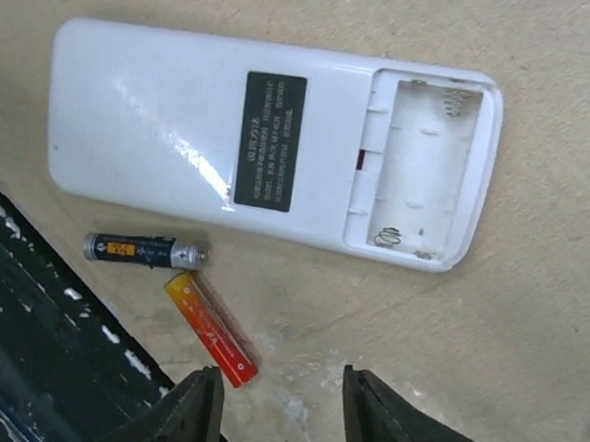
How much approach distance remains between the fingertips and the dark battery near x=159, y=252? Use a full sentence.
Depth-wise, along the approach, the dark battery near x=159, y=252 lies in front of the fingers by 4.5 cm.
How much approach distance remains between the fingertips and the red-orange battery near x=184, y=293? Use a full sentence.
Depth-wise, along the approach, the red-orange battery near x=184, y=293 lies in front of the fingers by 3.6 cm.
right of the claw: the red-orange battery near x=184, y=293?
no
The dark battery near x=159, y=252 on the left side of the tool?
yes
